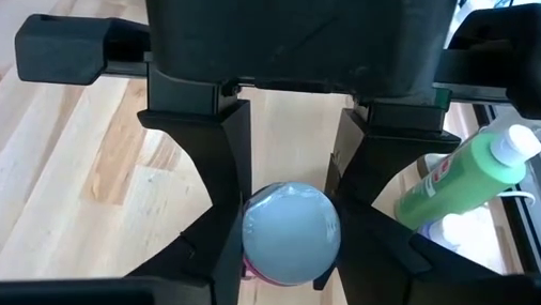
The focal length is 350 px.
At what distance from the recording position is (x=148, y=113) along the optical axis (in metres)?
0.107

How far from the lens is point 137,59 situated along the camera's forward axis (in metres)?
0.116

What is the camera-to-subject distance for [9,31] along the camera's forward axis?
0.429m

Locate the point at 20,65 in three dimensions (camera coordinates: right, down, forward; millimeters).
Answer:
(-77, -27, 105)

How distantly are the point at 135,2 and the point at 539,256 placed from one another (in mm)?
618

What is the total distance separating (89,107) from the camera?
396mm

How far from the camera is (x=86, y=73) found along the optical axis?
0.105 meters

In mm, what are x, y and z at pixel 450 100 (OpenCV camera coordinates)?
(62, -18, 120)

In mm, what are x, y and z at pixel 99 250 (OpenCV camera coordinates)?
(-159, 91, 318)

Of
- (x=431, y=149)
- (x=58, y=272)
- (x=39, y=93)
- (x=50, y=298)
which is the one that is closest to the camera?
(x=50, y=298)

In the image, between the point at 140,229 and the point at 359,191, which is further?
the point at 140,229

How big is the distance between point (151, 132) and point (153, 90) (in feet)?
0.995

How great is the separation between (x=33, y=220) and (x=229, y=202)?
1.026 ft

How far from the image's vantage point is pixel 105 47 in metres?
0.103

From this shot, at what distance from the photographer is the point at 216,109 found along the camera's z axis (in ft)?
0.363

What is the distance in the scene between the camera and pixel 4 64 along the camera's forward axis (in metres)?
0.402

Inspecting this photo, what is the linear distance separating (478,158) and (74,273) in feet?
1.190

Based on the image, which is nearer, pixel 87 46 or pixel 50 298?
pixel 50 298

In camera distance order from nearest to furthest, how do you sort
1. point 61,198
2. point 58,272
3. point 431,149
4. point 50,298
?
point 50,298
point 431,149
point 58,272
point 61,198

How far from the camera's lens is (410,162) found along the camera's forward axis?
11.0 cm

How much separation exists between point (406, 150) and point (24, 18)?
53.1 cm

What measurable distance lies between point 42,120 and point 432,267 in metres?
0.424

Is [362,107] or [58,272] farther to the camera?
[58,272]
